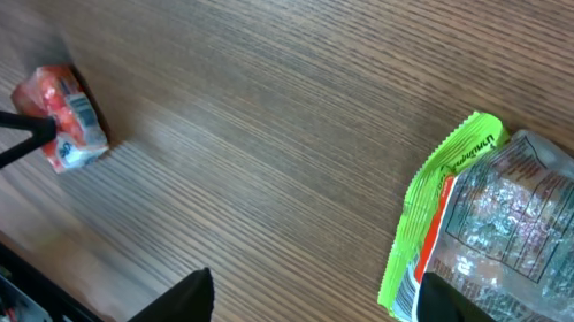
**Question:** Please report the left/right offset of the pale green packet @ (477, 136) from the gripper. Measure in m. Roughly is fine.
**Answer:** 0.07 m right.

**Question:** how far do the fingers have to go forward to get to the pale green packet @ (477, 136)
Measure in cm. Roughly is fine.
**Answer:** About 8 cm, forward only.

